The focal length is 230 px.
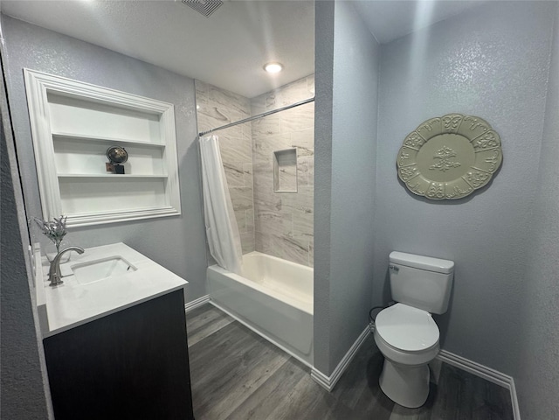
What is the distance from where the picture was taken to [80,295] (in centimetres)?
105

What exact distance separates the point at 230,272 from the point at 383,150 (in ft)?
6.04

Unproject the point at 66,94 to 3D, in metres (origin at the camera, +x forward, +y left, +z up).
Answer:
(1.64, 1.54, 0.84)

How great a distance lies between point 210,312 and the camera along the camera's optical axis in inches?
93.4

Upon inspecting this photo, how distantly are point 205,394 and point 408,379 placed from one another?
4.18 ft

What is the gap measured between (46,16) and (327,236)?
2224 mm

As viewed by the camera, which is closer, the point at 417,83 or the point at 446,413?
the point at 446,413

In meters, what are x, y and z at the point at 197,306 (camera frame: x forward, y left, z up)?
(2.48, 0.89, -1.06)

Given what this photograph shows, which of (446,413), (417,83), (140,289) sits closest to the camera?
(140,289)

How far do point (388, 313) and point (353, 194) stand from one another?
869 mm

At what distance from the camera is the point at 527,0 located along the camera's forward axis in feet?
4.08

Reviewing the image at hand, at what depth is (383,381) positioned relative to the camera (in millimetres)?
1460

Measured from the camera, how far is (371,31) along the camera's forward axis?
1.59 metres

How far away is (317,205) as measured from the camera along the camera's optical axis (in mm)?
1360

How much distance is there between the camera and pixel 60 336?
831 mm

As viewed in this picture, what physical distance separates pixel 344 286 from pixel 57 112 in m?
2.42

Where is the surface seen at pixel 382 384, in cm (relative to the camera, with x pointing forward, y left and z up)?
(147, -67, -113)

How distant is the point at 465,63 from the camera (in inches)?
56.4

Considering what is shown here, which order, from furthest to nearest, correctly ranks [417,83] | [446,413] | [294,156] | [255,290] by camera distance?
[294,156] > [255,290] > [417,83] > [446,413]

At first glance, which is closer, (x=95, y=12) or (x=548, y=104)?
(x=548, y=104)

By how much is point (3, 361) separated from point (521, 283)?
224 centimetres

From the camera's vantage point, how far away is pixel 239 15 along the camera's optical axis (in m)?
1.44
